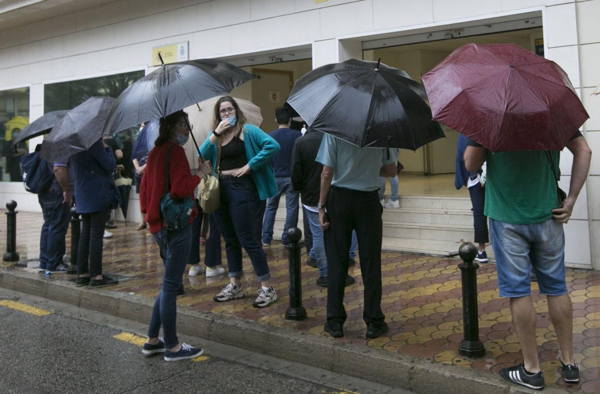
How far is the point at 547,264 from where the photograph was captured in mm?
4062

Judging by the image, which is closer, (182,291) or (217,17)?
(182,291)

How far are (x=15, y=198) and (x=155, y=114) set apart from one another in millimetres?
12605

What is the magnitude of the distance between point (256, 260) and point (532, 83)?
3.31 m

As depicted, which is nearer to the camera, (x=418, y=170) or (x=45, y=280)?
(x=45, y=280)

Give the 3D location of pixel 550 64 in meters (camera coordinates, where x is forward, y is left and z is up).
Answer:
(4.01, -1.63, 0.86)

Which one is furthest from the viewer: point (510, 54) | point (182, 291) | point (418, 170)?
point (418, 170)

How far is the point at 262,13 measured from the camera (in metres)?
10.2

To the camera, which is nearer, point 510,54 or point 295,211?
point 510,54

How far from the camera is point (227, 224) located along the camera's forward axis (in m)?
6.27

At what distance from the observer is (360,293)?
651cm

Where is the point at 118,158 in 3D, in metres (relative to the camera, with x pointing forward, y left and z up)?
(10.70, 3.14, 0.66)

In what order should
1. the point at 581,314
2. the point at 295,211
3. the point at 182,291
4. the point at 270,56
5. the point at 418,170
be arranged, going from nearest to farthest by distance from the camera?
1. the point at 581,314
2. the point at 182,291
3. the point at 295,211
4. the point at 270,56
5. the point at 418,170

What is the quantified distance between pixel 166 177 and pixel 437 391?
263 centimetres

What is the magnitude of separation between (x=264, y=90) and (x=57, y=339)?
9053mm

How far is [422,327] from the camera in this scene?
17.5 feet

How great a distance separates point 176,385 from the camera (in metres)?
4.59

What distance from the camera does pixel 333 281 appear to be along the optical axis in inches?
202

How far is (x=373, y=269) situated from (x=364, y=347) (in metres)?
0.64

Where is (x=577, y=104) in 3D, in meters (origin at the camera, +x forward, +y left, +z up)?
(3.88, -1.75, 0.58)

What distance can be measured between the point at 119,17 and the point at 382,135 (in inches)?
378

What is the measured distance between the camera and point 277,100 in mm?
14391

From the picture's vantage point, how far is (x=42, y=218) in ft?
45.5
